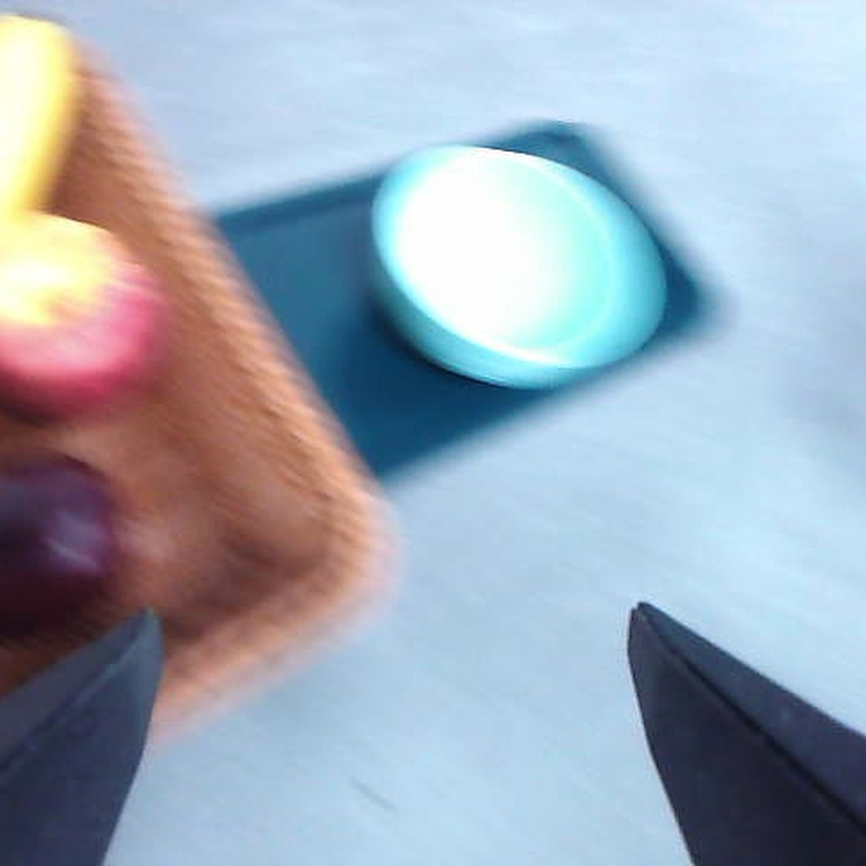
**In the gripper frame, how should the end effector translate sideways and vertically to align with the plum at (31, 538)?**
left by 0.107 metres, then down by 0.041 metres

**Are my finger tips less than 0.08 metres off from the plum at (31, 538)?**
no

